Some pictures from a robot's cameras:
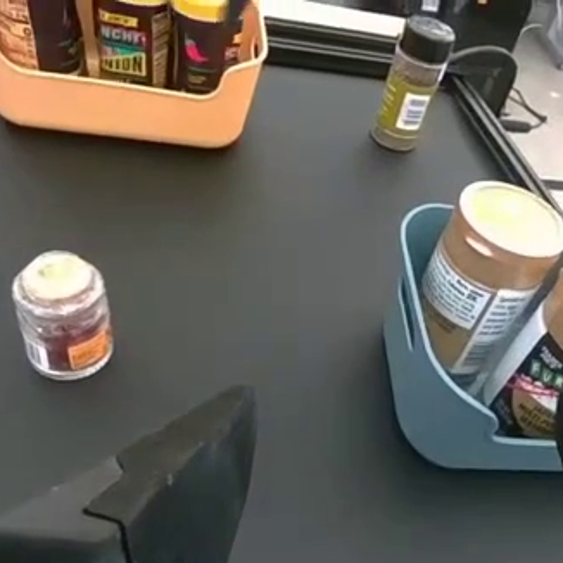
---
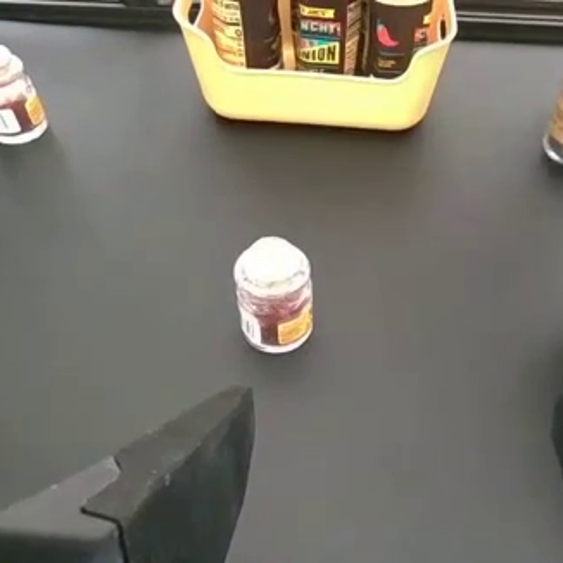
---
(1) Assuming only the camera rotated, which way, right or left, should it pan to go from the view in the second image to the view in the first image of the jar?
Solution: right
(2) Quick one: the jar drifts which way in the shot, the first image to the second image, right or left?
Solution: right
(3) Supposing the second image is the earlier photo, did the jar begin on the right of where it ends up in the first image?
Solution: yes
